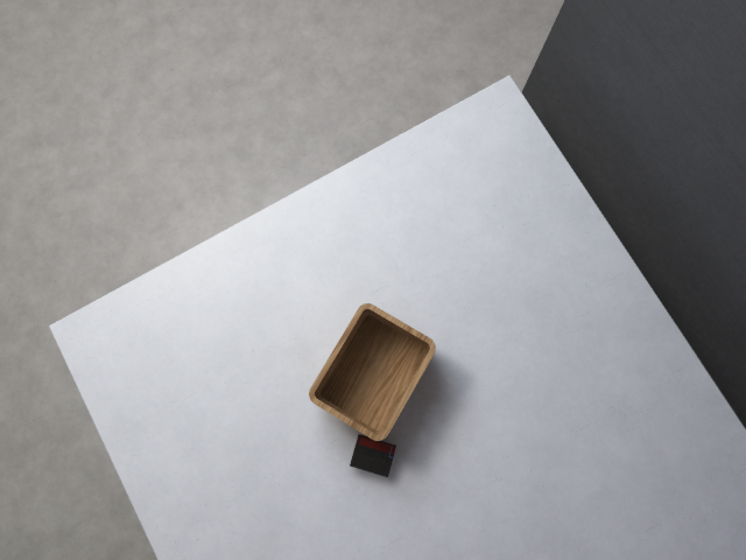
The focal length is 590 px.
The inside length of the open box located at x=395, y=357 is 5.7 inches.
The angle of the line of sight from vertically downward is 10°.
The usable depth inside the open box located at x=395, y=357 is 3.1 inches.
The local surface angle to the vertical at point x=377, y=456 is 90°.
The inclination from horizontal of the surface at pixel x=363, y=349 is 0°.
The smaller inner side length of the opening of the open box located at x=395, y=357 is 4.3 inches.
